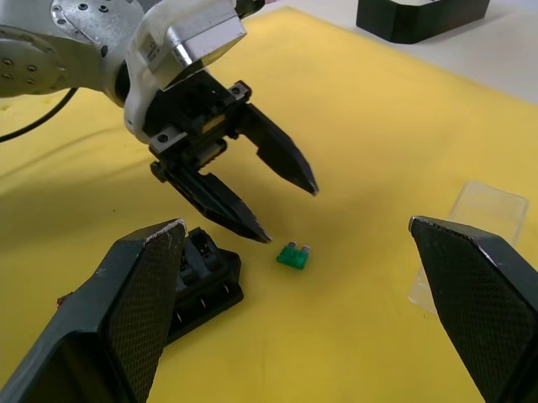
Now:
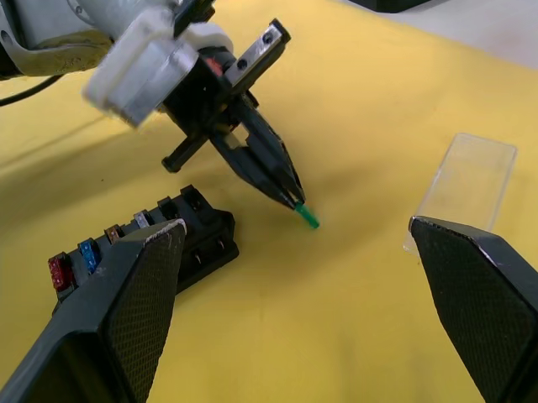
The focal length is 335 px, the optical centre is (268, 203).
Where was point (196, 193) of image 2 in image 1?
[203, 235]
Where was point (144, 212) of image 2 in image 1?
hidden
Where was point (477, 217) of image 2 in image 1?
hidden
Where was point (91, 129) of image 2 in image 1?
[105, 156]
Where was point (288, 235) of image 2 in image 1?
[294, 280]
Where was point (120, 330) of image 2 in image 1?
on the gripper
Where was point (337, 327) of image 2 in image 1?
[339, 383]
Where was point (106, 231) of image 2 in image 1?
hidden
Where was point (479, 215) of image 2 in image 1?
hidden
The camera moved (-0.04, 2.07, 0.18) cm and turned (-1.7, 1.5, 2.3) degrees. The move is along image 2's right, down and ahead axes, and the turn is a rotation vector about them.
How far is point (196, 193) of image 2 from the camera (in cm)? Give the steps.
Match in image 1: (203, 235)
Lens distortion: small
Without the rotation = (203, 235) rotated by (1.7, -1.5, -2.3) degrees = (195, 228)
Disparity in y = 228 - 193 = 35 px
Pixels from centre = 228 - 203 = 25 px
Depth = (focal length * move down - pixels from centre * move ahead) / disparity = (335 * 2.07 - 25 * 0.18) / 35 = (693.45 - 4.5) / 35 = 688.95 / 35 = 19.7 cm
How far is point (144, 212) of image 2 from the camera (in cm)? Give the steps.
Match in image 1: hidden, so can't triangulate
Depth by eye ~ 18.5 cm
